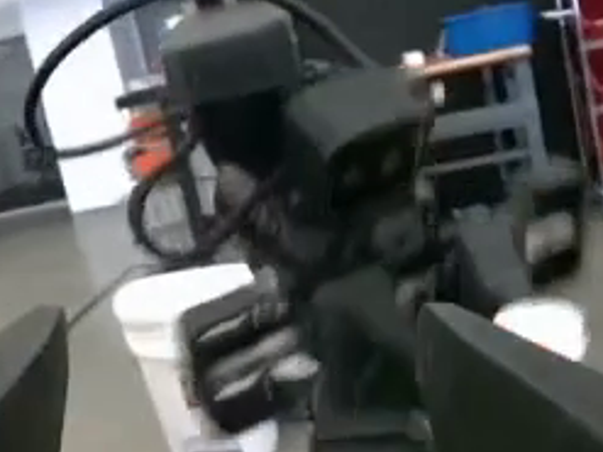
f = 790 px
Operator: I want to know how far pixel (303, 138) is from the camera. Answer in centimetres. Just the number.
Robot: 31.9
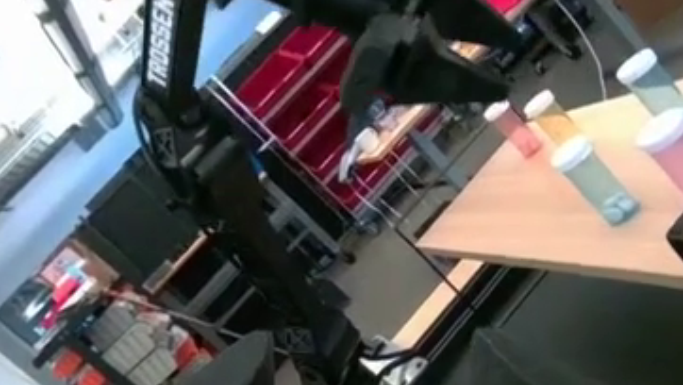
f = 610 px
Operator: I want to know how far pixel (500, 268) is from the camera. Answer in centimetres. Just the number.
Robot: 78.6
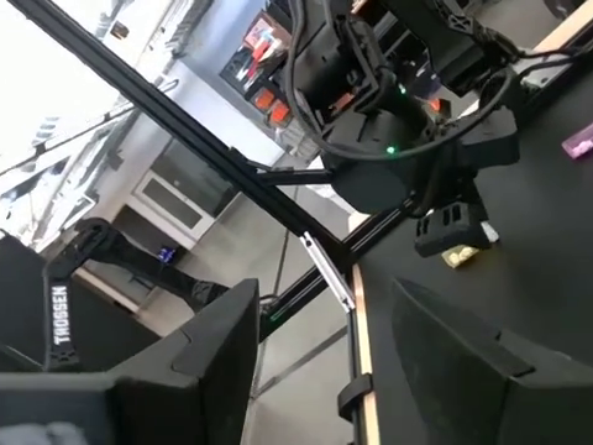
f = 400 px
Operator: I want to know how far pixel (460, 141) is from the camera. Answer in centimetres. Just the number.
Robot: 36.7
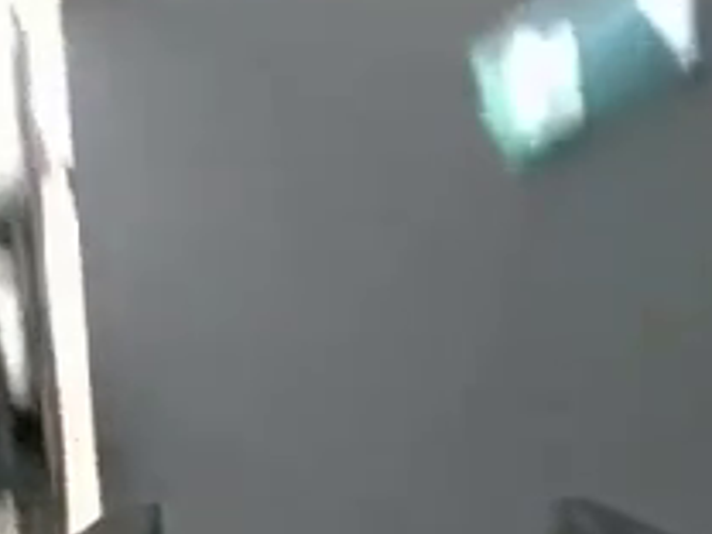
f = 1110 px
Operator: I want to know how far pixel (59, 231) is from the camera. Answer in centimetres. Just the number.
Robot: 46.8
